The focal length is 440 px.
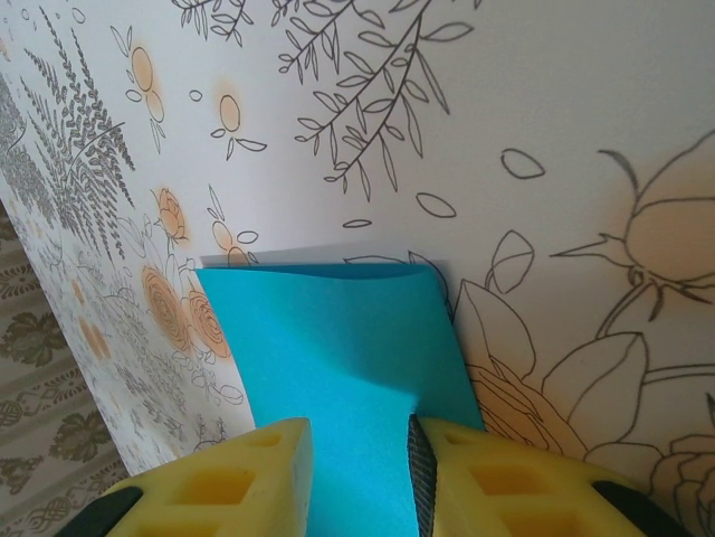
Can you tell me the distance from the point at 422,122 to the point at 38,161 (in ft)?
0.896

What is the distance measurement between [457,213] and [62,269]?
349 mm

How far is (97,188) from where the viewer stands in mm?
189

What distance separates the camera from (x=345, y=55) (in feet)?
0.232

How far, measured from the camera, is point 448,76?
60 millimetres

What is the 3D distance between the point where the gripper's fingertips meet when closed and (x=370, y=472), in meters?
0.025

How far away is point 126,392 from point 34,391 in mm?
303

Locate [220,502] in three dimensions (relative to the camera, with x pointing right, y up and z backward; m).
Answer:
(-0.022, -0.037, -0.068)

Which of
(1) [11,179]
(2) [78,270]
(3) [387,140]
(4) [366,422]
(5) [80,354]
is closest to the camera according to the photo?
(3) [387,140]

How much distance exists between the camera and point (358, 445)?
11.1 centimetres

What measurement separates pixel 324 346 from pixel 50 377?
1.906 feet

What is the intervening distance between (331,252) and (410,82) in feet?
0.128

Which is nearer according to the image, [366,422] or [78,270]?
[366,422]

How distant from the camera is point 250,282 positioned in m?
0.117

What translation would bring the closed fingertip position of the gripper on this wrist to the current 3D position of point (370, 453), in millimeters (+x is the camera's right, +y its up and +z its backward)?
(1, -10, -15)

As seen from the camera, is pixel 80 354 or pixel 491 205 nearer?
pixel 491 205

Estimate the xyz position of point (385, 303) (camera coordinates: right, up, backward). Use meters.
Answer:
(0.005, -0.007, -0.083)

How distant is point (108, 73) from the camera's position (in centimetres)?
13.7

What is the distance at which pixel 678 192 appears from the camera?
4.7 centimetres

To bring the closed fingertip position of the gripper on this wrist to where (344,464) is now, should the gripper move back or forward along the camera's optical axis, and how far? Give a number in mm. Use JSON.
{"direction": "forward", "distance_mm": 26}

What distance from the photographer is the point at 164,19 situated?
10.4 cm

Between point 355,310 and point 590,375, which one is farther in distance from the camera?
point 355,310

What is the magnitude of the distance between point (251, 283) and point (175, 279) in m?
0.061

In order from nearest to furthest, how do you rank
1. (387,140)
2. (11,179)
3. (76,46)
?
1. (387,140)
2. (76,46)
3. (11,179)

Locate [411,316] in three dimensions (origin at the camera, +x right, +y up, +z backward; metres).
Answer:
(0.009, -0.009, -0.080)

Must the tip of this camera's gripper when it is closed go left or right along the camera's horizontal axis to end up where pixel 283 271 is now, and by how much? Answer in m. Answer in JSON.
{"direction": "left", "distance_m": 0.020}

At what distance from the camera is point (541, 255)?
0.198 feet
